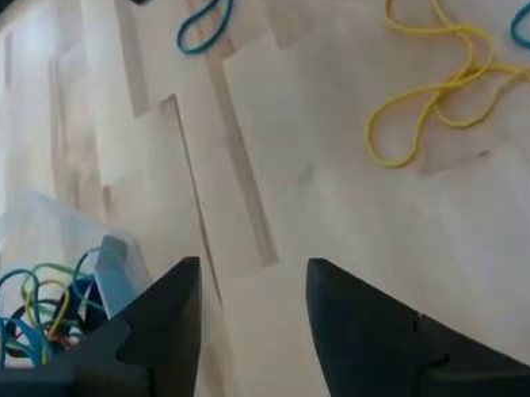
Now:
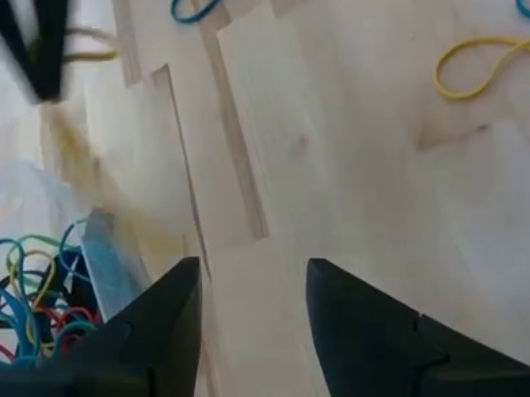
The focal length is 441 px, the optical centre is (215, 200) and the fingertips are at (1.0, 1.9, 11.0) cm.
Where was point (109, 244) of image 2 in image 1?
[121, 272]
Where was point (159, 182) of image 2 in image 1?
[168, 208]
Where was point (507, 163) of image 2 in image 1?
[509, 188]
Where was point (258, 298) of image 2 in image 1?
[269, 323]
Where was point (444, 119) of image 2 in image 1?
[447, 147]
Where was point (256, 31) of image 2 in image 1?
[260, 61]
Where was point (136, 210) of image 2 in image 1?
[146, 237]
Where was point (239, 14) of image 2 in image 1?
[243, 44]
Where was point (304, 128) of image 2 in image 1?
[311, 155]
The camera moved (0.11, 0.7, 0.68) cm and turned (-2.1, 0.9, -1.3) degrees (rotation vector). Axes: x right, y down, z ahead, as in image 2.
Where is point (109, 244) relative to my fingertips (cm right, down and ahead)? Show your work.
Same point in image 1: (121, 272)
Lens distortion: small
With the camera's turn undone = (121, 272) rotated by (2.1, -0.9, 1.3) degrees = (113, 253)
Shift in y = 253 - 244 = 9 px, too small to triangulate
Depth by eye: about 28.4 cm
Right of the camera = (x - centre x) * depth / focal length = (109 - 215) * 28.4 / 441 = -6.8 cm
Down from the camera = (y - centre y) * depth / focal length = (244 - 200) * 28.4 / 441 = 2.8 cm
Offset = (right, down, depth) - fingertips = (-6.8, 2.8, 28.4) - (1.0, 1.9, 11.0) = (-7.8, 0.9, 17.4) cm
Between the fingers? no
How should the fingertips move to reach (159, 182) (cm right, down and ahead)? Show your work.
Same point in image 1: (168, 208)
Lens distortion: small
With the camera's turn undone = (168, 208) rotated by (2.1, -0.9, 1.3) degrees = (161, 191)
Shift in y = 191 - 182 = 9 px, too small to triangulate
Depth by eye: about 30.7 cm
Right of the camera = (x - centre x) * depth / focal length = (159 - 215) * 30.7 / 441 = -3.9 cm
Down from the camera = (y - centre y) * depth / focal length = (182 - 200) * 30.7 / 441 = -1.3 cm
Offset = (right, down, depth) - fingertips = (-3.9, -1.3, 30.7) - (1.0, 1.9, 11.0) = (-4.9, -3.2, 19.7) cm
Between the fingers? no
